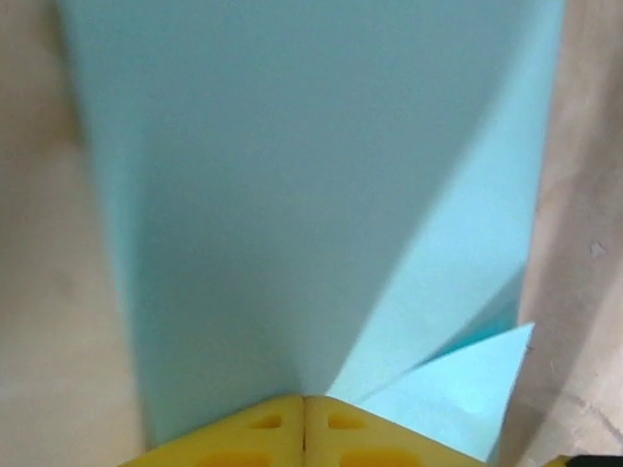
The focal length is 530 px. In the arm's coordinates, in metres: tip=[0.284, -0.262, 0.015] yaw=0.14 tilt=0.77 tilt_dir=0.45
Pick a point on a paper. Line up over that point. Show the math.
Paper: pixel (315, 83)
Going straight down, the gripper lands at: (295, 417)
Offset right in the picture ~ 0.002 m
Offset up in the picture ~ 0.058 m
Picture right, in the arm's axes = (cos(yaw), sin(yaw)) = (cos(0.14), sin(0.14)) = (0.990, 0.140)
Picture up, in the arm's axes = (-sin(yaw), cos(yaw)) = (-0.140, 0.990)
Move = offset right * picture right + offset up * picture up = 0.002 * (0.990, 0.140) + 0.058 * (-0.140, 0.990) = (-0.006, 0.058) m
Goal = tip + move = (0.284, -0.262) + (-0.006, 0.058) = (0.278, -0.204) m
Length of the move = sqrt((-0.006)**2 + 0.058**2) = 0.058 m
Already lined up (within 0.02 m)? 0.058 >= 0.02, so no
